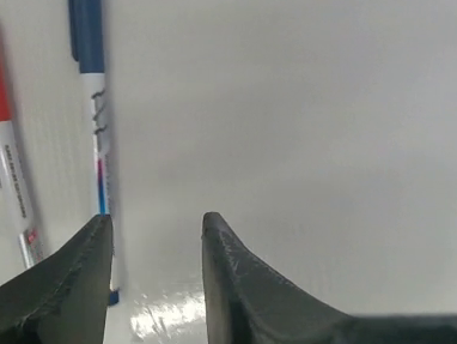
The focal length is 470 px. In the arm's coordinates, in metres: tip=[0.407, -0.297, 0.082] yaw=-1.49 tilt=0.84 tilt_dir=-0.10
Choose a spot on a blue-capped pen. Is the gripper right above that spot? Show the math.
Blue-capped pen: pixel (85, 1)
Spot straight below the gripper: (136, 199)
Gap right in the image ≈ -0.022 m
Gap up in the image ≈ 0.082 m
Image right, in the arm's axes = (cos(yaw), sin(yaw)) = (cos(-1.49), sin(-1.49)) = (0.081, -0.997)
Image up, in the arm's axes = (-sin(yaw), cos(yaw)) = (0.997, 0.081)
Move = gap right × image right + gap up × image up = -0.022 × (0.081, -0.997) + 0.082 × (0.997, 0.081) = (0.080, 0.029) m
Goal = tip + move = (0.407, -0.297) + (0.080, 0.029) = (0.487, -0.268) m
Distance to move = √(0.080² + 0.029²) = 0.085 m
Lined up (within 0.02 m)? 0.085 ≥ 0.02, so no
